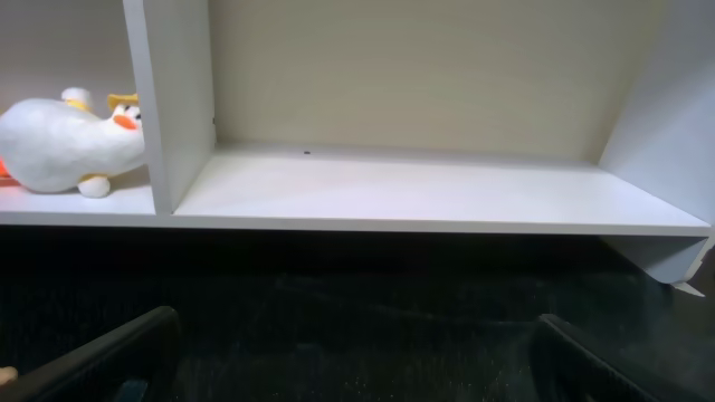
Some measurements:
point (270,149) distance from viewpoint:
0.46 metres
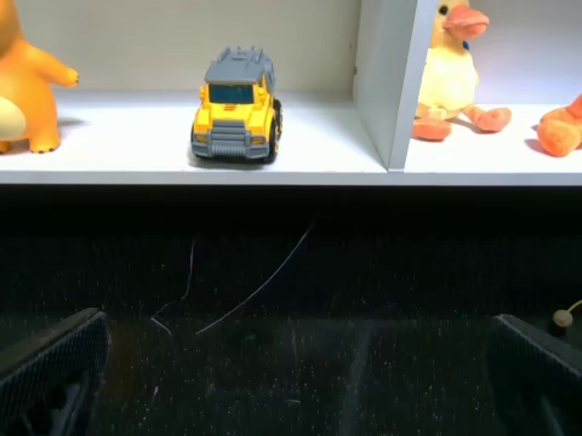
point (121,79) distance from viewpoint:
0.44 metres
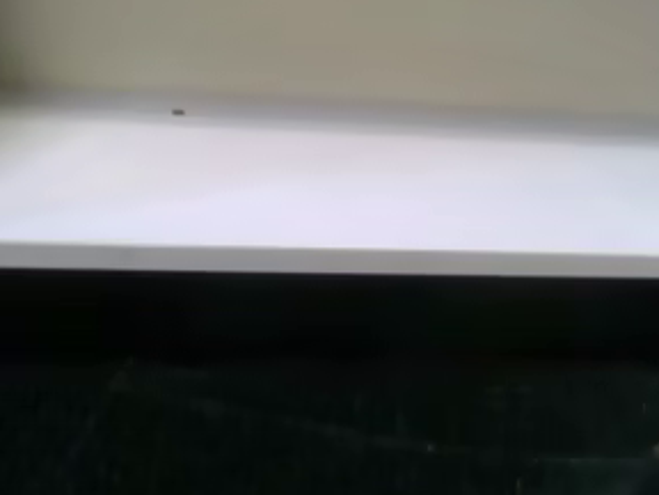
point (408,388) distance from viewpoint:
0.40 metres
